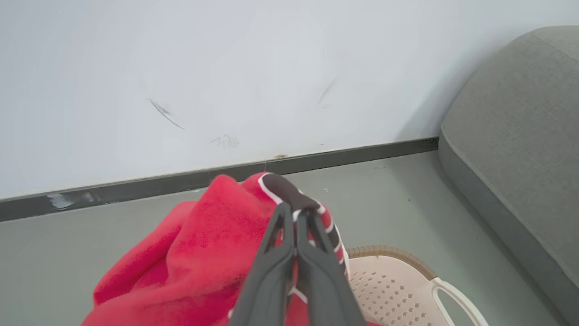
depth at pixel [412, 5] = 16.0 inches.
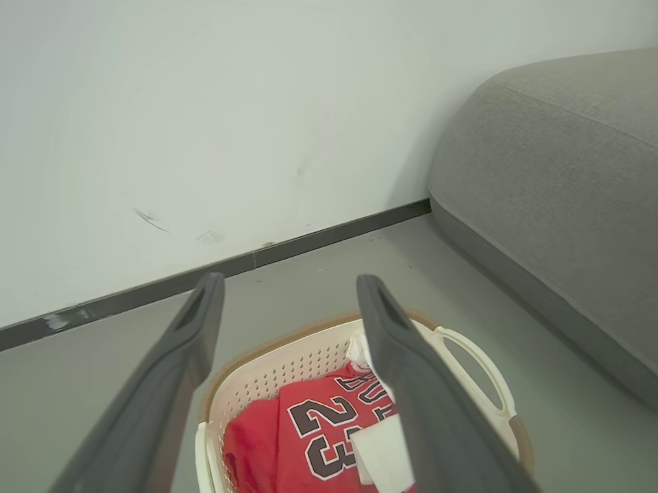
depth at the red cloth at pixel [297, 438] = 14.5 inches.
